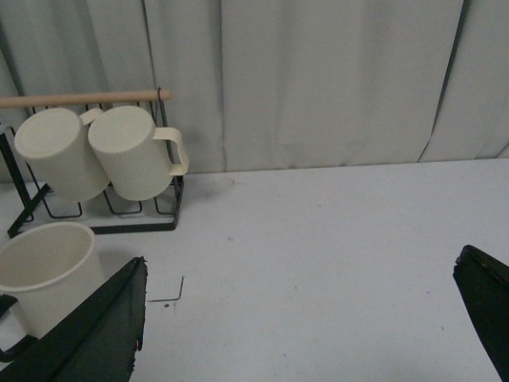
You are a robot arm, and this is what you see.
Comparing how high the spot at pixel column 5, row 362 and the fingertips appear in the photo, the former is lower.
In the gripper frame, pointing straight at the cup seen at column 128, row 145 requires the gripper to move down.
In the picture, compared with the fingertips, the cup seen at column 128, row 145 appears higher.
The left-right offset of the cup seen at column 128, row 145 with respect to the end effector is 14.9 centimetres to the left.
